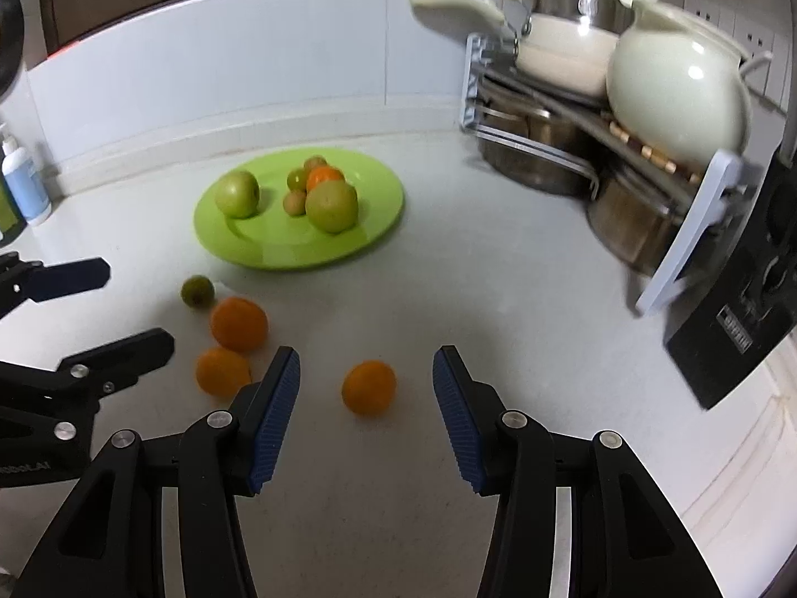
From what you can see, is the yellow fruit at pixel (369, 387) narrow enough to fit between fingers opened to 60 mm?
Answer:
Yes.
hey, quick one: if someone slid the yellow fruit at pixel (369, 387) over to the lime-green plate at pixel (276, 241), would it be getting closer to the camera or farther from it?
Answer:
Farther.
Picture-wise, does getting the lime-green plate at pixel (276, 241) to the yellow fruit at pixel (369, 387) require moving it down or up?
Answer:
Down.
